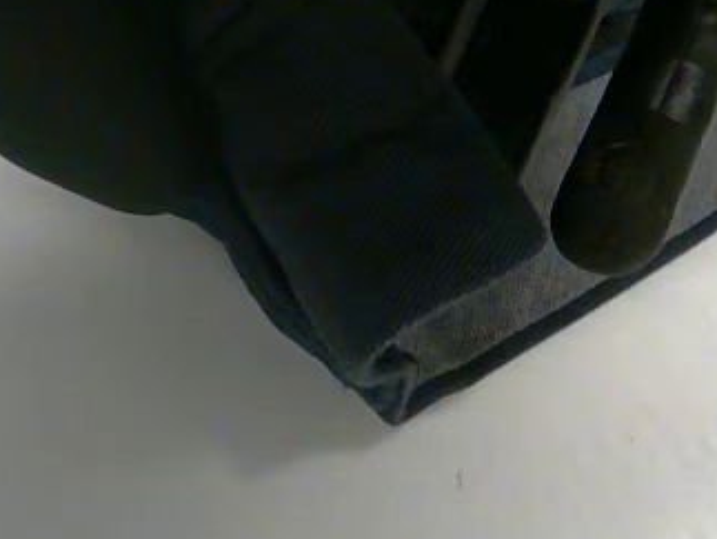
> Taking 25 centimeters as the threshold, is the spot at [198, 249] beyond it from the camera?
no
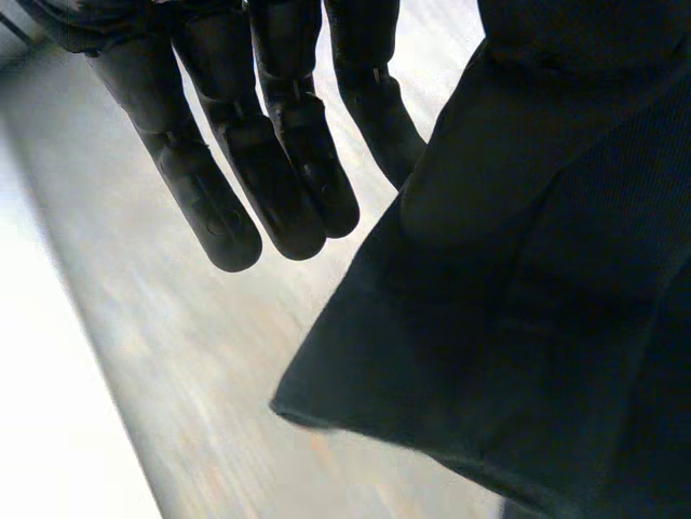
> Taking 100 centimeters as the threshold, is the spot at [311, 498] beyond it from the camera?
no
